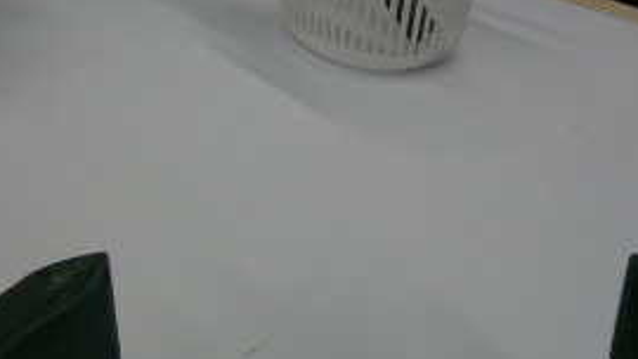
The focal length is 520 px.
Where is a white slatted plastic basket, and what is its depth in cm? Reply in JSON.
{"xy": [374, 8], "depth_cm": 28.6}
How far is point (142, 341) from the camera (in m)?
0.18
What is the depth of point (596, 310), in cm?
19.5
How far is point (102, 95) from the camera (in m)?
0.30
